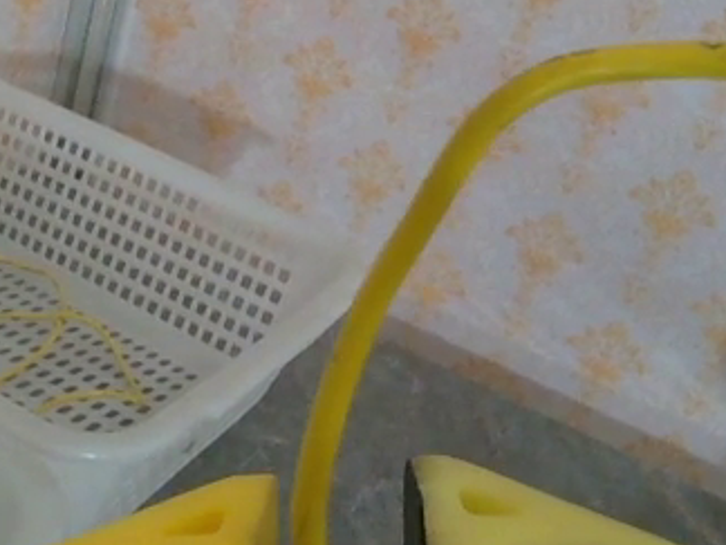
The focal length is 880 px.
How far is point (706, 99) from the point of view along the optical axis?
23.49 inches

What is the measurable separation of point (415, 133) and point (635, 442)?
0.287 m

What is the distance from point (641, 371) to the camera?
67.0 centimetres

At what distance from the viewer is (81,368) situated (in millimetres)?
503

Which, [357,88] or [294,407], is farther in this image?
[357,88]

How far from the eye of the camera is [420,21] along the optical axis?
2.117 feet

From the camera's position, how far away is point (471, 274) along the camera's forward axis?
2.273 feet

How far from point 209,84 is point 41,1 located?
14.8 cm

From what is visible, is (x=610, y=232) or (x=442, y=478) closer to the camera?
(x=442, y=478)

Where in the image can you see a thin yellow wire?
(21, 315)

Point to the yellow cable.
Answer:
[408,225]

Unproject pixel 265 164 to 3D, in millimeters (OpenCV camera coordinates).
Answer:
(-81, -90, 725)

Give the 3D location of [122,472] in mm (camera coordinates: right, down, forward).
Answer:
(-84, 69, 312)

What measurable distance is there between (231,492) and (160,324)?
48.0 cm

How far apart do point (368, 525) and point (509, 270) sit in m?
0.268

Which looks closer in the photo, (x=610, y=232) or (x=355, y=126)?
(x=610, y=232)

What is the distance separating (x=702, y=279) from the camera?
63.4cm

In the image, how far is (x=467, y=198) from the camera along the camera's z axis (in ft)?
2.216

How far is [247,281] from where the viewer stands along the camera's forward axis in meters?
0.537
